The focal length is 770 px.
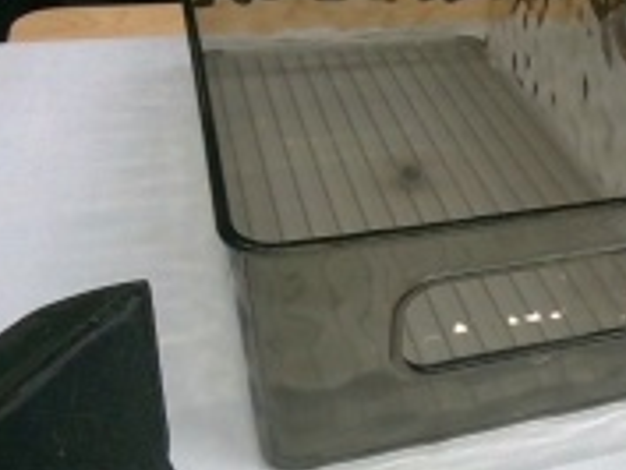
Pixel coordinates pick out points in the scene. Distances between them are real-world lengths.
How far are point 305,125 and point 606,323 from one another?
6.47 inches

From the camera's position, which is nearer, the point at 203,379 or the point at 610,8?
the point at 203,379

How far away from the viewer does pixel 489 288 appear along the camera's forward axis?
25.6cm

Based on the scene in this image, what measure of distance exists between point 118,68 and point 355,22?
0.385 ft

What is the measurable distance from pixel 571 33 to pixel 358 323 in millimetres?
200

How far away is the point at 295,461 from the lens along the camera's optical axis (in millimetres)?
201

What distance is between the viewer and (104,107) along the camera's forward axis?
366 mm

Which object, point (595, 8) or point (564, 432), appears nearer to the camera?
point (564, 432)

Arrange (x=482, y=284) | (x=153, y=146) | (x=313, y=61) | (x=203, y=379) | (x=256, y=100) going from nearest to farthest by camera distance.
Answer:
(x=203, y=379) → (x=482, y=284) → (x=153, y=146) → (x=256, y=100) → (x=313, y=61)

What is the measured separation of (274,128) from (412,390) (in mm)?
179

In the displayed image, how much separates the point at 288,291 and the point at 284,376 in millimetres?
27

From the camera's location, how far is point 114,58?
0.40m

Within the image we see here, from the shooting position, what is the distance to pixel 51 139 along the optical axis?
34.5cm

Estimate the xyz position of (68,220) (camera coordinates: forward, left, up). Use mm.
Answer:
(298, 85, 4)

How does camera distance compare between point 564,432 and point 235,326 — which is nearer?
point 564,432

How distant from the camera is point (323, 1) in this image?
0.40m

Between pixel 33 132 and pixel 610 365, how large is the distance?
0.26 m

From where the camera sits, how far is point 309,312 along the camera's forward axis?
0.17m

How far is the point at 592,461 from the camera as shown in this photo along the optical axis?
19.9 cm

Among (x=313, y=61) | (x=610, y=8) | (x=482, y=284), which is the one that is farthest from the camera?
(x=313, y=61)

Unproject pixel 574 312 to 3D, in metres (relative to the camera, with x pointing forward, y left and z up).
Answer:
(0.245, -0.087, -0.026)

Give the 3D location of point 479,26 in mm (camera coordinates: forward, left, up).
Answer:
(410, -90, 112)

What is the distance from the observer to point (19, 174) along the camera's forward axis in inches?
12.77
